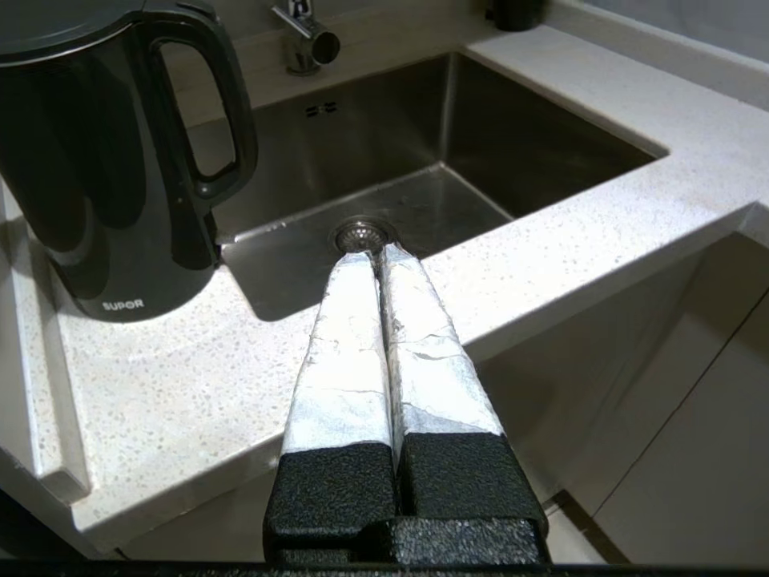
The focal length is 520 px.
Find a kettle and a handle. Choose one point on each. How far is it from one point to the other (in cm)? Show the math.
Kettle: at (51, 65), depth ≈ 30.3 cm
Handle: at (201, 26), depth ≈ 33.7 cm
Difference across the image ≈ 9.0 cm
Depth difference = 33.7 − 30.3 = 3.4 cm
Straight-line distance = √(difference across the image² + depth difference²) = √(9.0² + 3.4²) = 9.6 cm
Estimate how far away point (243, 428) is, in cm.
36.9
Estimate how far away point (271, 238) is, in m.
0.851
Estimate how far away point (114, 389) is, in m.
0.404
